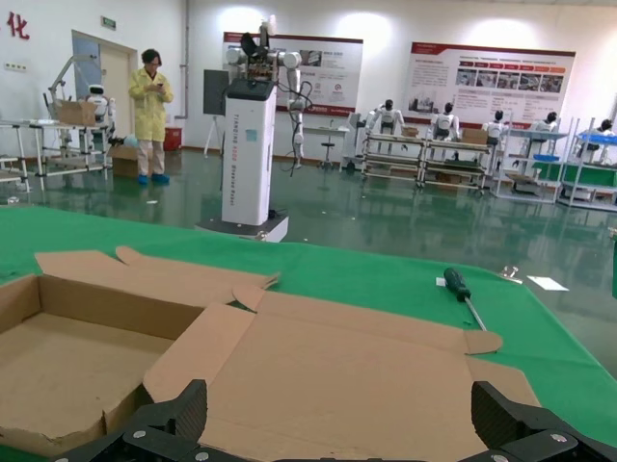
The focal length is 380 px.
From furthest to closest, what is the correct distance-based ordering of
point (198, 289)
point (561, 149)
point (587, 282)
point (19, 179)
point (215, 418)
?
point (561, 149), point (19, 179), point (587, 282), point (198, 289), point (215, 418)

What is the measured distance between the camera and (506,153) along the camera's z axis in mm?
5754

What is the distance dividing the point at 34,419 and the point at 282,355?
22.9 centimetres

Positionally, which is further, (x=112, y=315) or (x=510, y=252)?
(x=510, y=252)

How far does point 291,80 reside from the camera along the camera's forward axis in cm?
263.3

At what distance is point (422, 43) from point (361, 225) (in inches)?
154.26

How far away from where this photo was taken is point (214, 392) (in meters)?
0.344

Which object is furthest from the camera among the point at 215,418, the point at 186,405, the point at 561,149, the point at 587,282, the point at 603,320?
the point at 561,149

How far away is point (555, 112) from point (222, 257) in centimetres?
684.2

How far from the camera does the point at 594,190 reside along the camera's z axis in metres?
5.235

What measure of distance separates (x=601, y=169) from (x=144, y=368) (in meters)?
6.211

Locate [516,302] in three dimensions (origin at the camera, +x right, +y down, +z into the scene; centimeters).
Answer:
(35.8, 12.1, 65.4)

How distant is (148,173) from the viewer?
4918 millimetres

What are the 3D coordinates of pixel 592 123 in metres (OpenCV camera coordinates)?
(4.080, -1.590, 5.404)

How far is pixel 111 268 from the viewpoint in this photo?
23.80 inches

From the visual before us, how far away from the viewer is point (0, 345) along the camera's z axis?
0.419 metres

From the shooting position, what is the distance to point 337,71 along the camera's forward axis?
20.524 feet

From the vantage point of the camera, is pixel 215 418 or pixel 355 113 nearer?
pixel 215 418

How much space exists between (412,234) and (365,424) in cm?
352.5

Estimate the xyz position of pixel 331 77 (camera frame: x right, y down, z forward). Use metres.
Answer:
(0.343, -2.606, 6.290)

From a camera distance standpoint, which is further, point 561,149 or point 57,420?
point 561,149

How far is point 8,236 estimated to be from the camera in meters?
0.736

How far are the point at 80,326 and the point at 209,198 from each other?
396.5 cm
